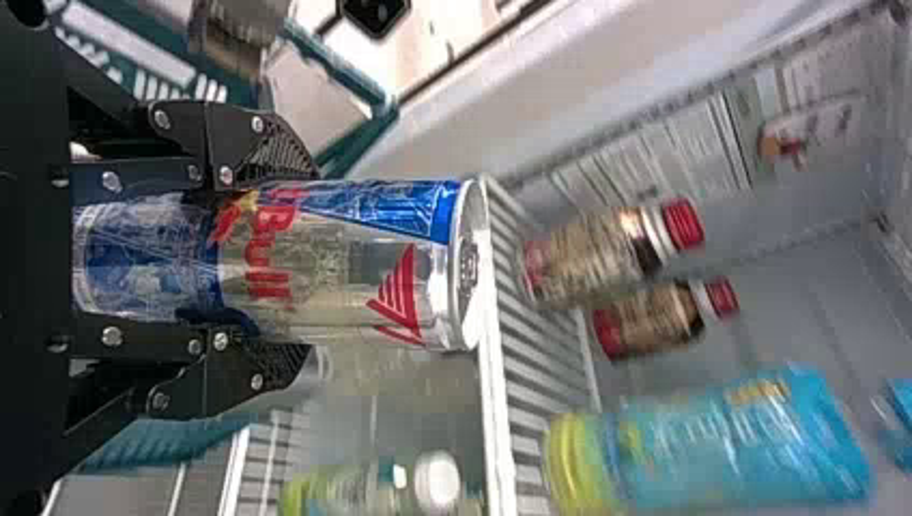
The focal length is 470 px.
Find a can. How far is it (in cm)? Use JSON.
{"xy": [334, 263], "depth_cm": 13.3}
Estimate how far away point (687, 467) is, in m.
0.248
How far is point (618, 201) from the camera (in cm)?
41.4
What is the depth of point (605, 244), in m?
0.327
